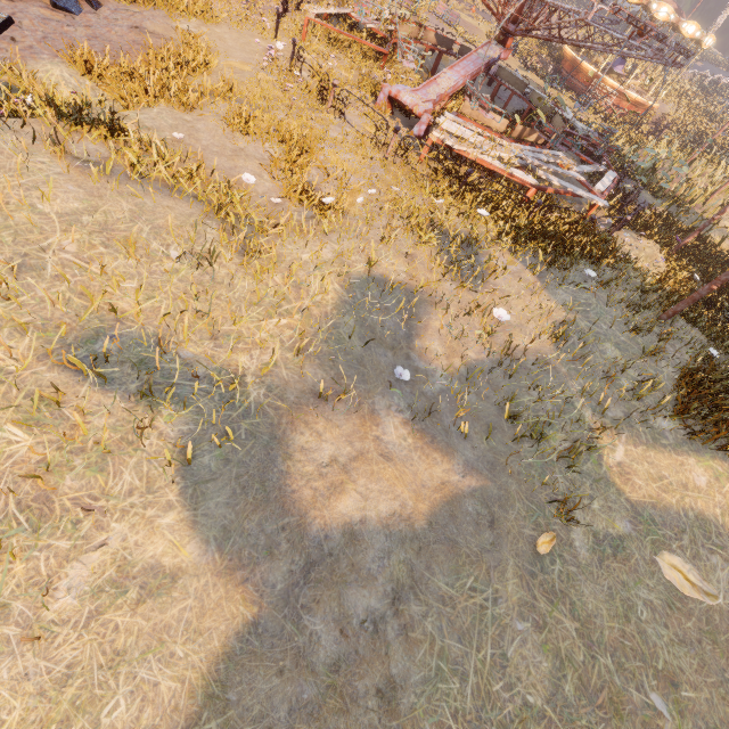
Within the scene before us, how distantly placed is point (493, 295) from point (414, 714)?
6193 mm

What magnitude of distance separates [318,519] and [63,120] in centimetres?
638

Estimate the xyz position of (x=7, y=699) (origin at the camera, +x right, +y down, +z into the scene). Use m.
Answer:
(-2.14, 2.01, 2.18)

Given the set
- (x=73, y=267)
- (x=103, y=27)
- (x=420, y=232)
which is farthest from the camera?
(x=103, y=27)

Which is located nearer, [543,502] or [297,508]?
[297,508]

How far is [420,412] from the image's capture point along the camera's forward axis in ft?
16.3

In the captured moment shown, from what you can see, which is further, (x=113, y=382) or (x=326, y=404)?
(x=326, y=404)

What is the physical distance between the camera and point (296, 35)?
11.5m

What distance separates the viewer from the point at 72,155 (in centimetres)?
488

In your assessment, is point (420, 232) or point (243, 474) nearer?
point (243, 474)

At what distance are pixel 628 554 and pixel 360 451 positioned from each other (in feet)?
11.6

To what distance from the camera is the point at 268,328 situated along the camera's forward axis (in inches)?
187

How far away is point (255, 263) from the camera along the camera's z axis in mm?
5152

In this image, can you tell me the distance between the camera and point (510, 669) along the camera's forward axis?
10.8ft

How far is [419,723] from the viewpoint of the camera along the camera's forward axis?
285 cm

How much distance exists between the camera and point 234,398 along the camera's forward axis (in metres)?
3.98

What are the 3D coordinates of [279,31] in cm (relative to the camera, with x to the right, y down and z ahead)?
(-257, -1009, 1104)

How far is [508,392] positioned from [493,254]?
333 centimetres

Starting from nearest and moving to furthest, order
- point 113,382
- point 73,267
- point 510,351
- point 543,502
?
1. point 113,382
2. point 73,267
3. point 543,502
4. point 510,351

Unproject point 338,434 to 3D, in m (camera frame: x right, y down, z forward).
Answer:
(-0.30, 0.83, 4.30)

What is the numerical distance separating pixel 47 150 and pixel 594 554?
8.48 metres

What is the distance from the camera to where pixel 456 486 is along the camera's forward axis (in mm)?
4391

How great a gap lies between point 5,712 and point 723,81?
7571 centimetres
